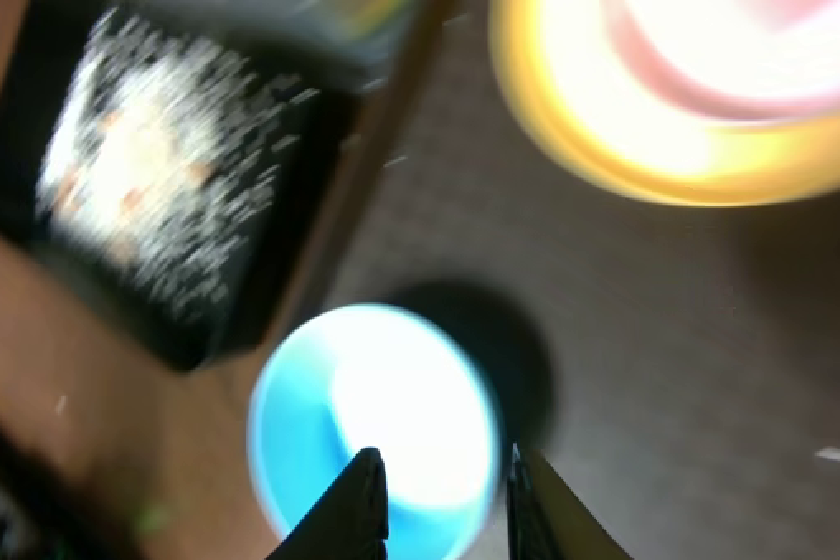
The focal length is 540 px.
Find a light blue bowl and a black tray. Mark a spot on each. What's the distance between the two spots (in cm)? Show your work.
Light blue bowl: pixel (368, 349), depth ≈ 27.3 cm
Black tray: pixel (188, 344), depth ≈ 33.3 cm
Offset across the image ≈ 12.0 cm
Depth offset = 33.3 − 27.3 = 6.0 cm
Total distance = √(offset across the image² + depth offset²) = √(12.0² + 6.0²) = 13.4 cm
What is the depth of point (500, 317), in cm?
25.7
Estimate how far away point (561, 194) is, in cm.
24.8
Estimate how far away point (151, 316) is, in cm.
35.1
